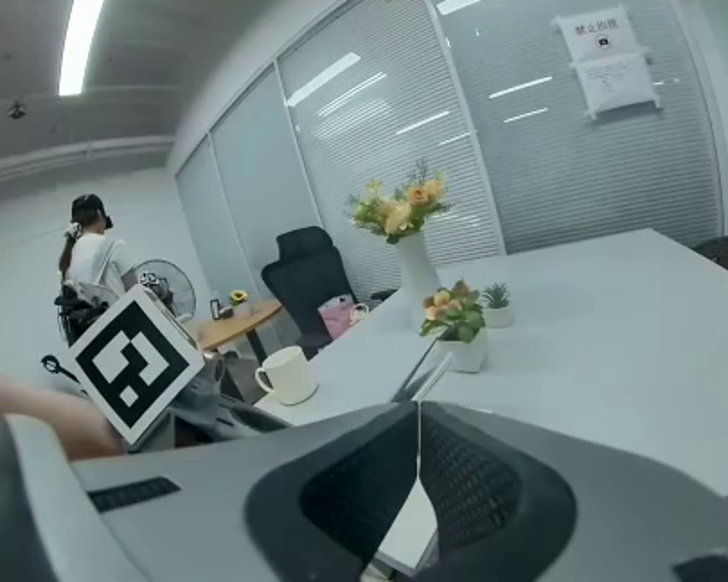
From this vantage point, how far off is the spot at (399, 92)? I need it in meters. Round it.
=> 1.17 meters
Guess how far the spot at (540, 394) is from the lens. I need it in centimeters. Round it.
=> 30 centimeters
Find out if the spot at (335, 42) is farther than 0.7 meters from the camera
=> yep
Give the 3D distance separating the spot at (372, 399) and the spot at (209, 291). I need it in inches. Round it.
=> 129 inches
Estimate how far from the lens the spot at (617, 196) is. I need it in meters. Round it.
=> 0.79 meters
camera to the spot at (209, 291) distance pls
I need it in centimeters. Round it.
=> 315 centimeters
